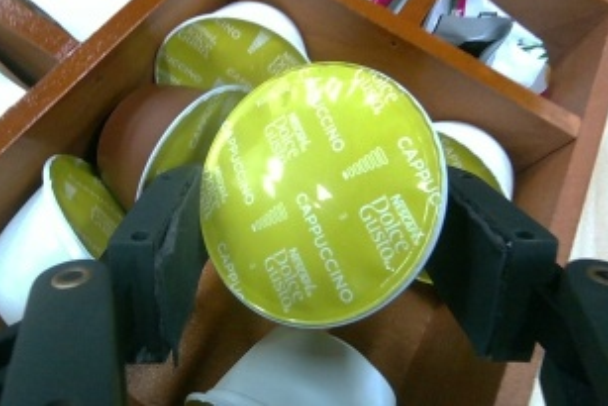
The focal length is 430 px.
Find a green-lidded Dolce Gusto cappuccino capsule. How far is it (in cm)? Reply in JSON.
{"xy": [325, 183], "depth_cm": 7.2}
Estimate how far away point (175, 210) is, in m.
0.073
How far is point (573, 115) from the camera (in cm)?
12.3
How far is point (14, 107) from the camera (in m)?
0.099
